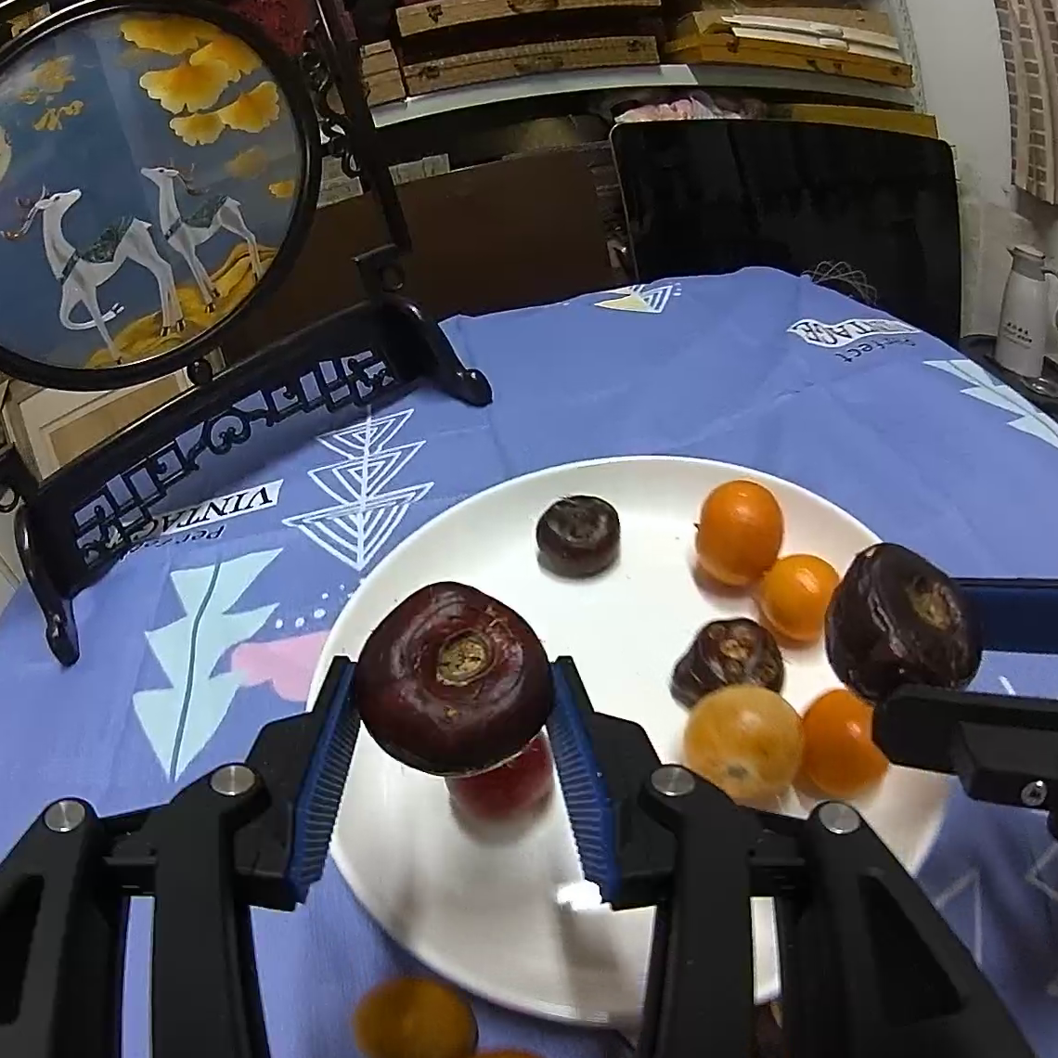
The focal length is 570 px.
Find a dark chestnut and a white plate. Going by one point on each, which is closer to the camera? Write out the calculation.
Dark chestnut: pixel (450, 674), depth ≈ 11.0 cm
White plate: pixel (486, 912), depth ≈ 15.7 cm
Compare the depths: 11.0 < 15.7
Closer: dark chestnut
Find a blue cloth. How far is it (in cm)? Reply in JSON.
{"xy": [754, 367], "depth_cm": 38.8}
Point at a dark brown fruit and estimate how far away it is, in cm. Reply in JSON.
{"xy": [734, 649], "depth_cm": 19.3}
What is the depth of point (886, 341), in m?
0.37
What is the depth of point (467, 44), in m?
0.82
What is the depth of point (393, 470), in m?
0.41
